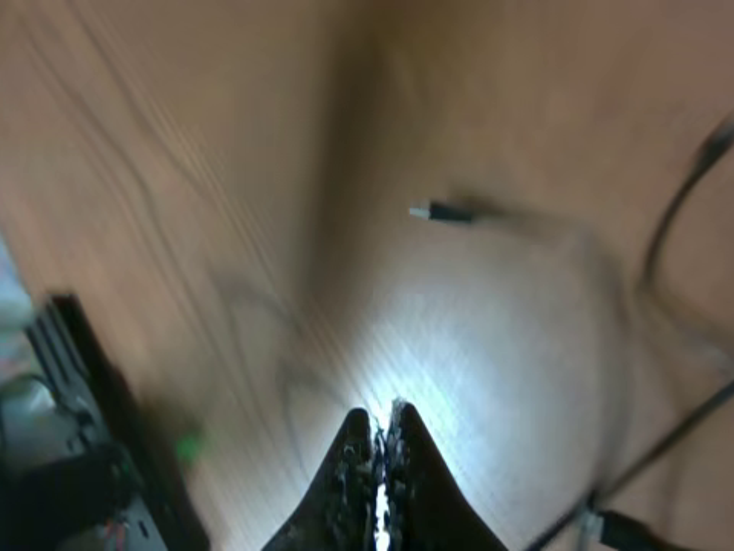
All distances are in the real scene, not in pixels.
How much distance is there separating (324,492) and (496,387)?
0.27 meters

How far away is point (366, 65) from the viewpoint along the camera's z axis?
14.64 inches

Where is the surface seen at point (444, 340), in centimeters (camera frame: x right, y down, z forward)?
(5.2, 4.4, 33.5)

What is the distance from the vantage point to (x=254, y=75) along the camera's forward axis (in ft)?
1.38

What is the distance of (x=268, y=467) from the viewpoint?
1.303 feet

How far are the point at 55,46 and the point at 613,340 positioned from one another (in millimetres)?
642

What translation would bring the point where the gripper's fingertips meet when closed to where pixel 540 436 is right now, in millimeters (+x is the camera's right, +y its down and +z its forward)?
(106, 65, 209)

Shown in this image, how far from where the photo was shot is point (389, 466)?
0.07 meters

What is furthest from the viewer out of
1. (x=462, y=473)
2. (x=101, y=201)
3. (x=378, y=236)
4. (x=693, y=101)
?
(x=101, y=201)

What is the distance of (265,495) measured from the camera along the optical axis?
398 mm

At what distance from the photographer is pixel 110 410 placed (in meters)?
0.46

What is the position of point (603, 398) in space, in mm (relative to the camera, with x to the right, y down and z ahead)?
(138, 72, 289)

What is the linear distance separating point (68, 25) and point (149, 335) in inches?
14.63

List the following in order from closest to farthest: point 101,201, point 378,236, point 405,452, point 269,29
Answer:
point 405,452 < point 378,236 < point 269,29 < point 101,201

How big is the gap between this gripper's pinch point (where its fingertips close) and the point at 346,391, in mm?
278

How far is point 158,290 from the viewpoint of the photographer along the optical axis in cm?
46.5

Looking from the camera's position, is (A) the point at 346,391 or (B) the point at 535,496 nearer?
(B) the point at 535,496

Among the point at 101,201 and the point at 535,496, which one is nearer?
the point at 535,496

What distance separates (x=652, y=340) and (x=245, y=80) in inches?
14.44

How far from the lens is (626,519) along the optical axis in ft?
0.92

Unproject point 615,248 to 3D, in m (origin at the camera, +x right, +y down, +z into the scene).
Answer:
(0.146, -0.016, 0.289)

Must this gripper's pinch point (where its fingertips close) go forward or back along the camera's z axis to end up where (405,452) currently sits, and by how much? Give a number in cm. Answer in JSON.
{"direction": "back", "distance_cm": 1.9}

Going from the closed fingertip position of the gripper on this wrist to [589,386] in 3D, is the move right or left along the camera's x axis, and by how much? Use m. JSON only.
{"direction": "right", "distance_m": 0.132}

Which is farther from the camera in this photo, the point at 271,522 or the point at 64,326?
the point at 64,326

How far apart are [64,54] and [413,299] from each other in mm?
500

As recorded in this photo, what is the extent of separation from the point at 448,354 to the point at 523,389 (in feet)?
0.17

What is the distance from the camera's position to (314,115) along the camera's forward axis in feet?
1.28
